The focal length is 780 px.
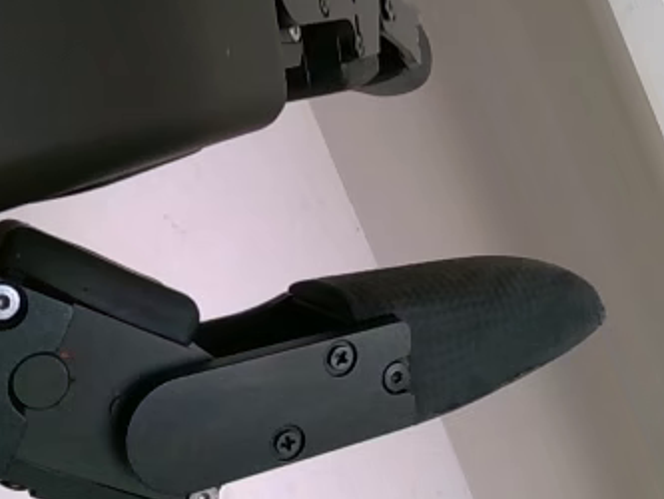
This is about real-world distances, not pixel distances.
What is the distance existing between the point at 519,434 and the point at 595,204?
163 millimetres

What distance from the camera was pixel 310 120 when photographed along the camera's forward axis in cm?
54.4

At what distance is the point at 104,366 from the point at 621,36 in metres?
0.480

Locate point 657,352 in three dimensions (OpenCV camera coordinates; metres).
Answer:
(0.204, 0.066, 0.528)

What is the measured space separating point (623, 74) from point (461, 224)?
0.431 feet

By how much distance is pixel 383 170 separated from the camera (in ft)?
1.816

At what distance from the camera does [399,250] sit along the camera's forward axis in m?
0.558

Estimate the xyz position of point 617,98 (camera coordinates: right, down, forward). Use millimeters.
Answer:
(172, -91, 512)

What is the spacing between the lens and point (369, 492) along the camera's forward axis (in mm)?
391

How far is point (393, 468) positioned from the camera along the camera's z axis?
427mm

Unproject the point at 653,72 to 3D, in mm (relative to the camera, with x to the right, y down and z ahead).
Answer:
(184, -102, 492)

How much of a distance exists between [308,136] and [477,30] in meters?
0.128

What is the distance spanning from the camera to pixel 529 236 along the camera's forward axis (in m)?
0.542

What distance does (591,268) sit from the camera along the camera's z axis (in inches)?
20.98

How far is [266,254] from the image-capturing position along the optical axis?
1.325 feet

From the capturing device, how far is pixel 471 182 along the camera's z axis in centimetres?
54.5

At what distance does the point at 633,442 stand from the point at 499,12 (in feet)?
0.962

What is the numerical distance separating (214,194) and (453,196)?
0.220 meters
